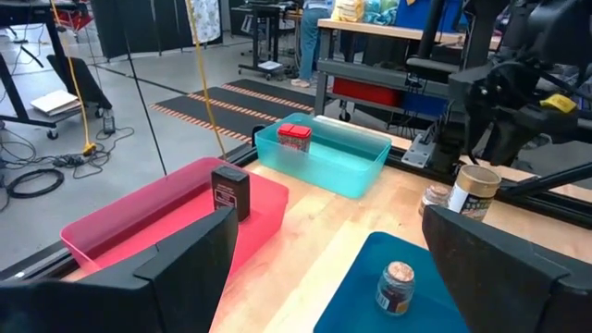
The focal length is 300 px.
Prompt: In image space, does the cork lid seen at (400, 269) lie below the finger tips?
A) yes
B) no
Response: A

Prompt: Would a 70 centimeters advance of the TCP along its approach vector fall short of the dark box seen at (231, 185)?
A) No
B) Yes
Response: A

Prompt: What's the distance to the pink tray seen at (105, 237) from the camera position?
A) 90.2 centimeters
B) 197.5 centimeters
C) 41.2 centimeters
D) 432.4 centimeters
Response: C

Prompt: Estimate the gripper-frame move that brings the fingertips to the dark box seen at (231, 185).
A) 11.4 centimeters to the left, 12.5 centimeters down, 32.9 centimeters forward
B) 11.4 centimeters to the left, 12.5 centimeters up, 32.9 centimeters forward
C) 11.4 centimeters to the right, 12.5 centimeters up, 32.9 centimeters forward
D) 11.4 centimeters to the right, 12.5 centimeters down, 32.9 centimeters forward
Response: A

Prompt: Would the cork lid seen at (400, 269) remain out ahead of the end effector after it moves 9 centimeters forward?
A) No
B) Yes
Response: B

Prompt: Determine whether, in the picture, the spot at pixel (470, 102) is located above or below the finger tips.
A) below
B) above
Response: B

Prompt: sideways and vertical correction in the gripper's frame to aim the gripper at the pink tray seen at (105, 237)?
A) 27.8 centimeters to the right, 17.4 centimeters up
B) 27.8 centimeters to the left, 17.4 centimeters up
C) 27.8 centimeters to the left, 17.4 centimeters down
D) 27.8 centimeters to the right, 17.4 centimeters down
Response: C

